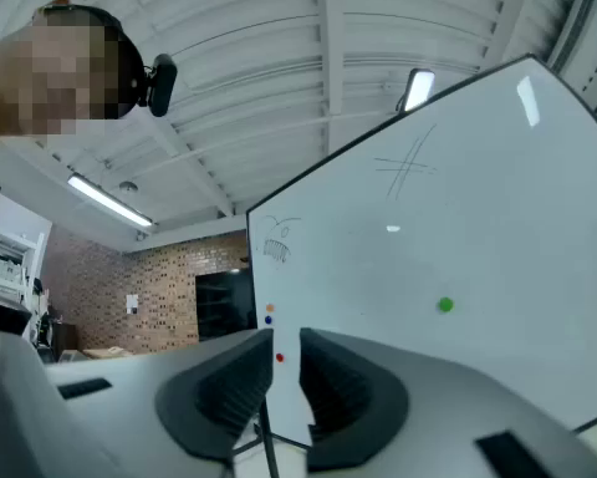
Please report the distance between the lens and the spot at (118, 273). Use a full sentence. The distance between the lens and the spot at (118, 273) is 264.5 cm.
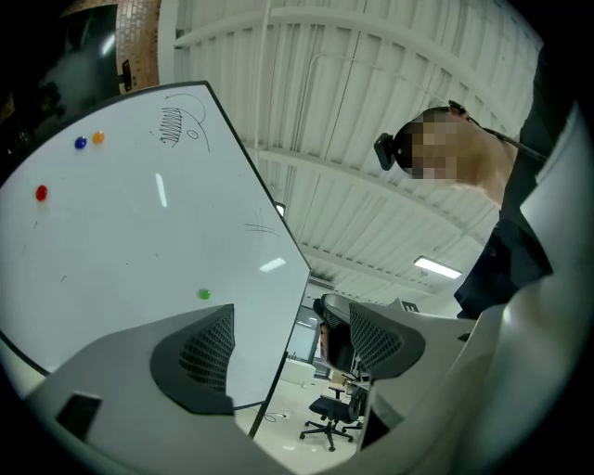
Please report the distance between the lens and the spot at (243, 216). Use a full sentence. The distance between the lens and the spot at (243, 216) is 48.6 cm.
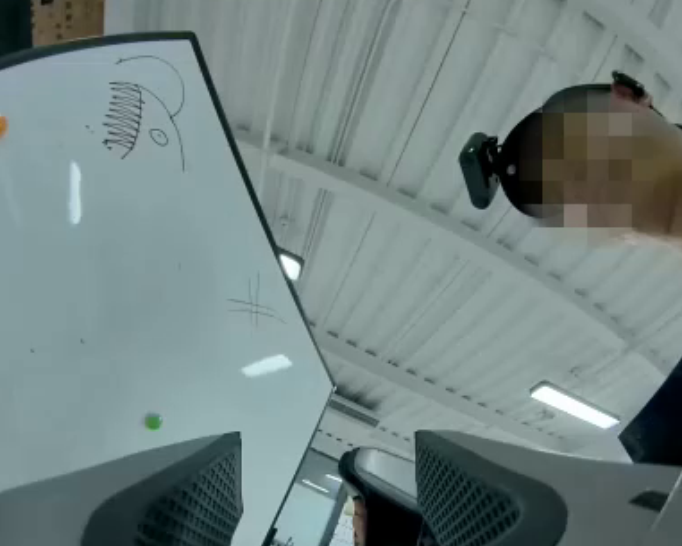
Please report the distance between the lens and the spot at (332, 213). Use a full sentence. The distance between the lens and the spot at (332, 213) is 195.7 cm.
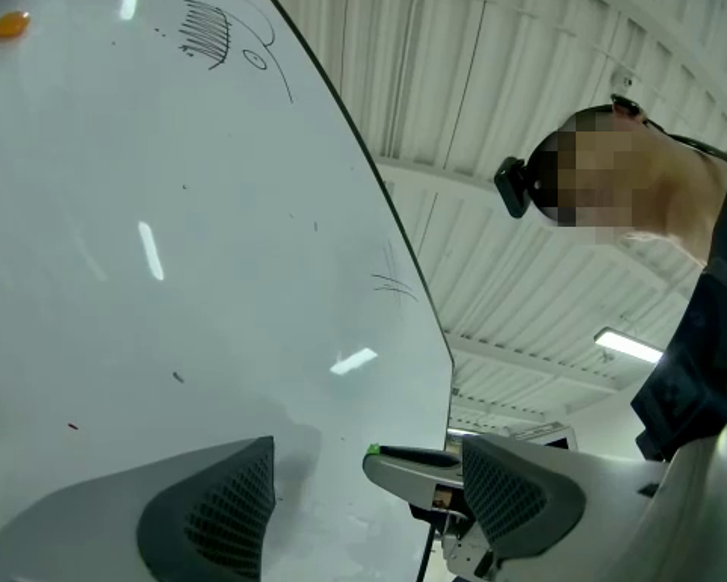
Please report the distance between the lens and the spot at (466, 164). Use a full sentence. The distance between the lens and the spot at (466, 164) is 135.4 cm.
